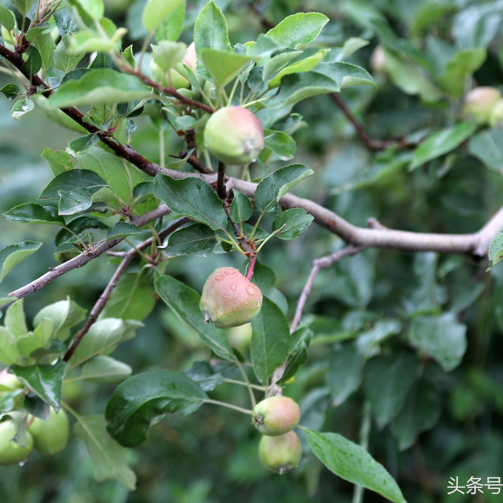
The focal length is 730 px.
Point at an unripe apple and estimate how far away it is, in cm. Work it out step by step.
Pixel: (230, 299)
Endpoints: (204, 282), (255, 315)
Span in the image = √((255 - 204)² + (315 - 282)²) = 61 px
True span ≈ 3.7 cm
Distance from the camera = focal length · true span / span in the image = 730 · 3.7 / 61 = 44.3 cm
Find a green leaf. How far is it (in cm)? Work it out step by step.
Pixel: (100, 89)
Endpoints: (52, 95), (145, 85)
Span in the image = √((145 - 52)² + (95 - 85)²) = 94 px
True span ≈ 4.9 cm
Distance from the camera = focal length · true span / span in the image = 730 · 4.9 / 94 = 38.1 cm
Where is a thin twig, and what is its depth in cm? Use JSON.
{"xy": [40, 281], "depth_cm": 43.7}
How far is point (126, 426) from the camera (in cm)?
50.4
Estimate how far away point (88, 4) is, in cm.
38.9
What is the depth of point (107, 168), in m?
0.470
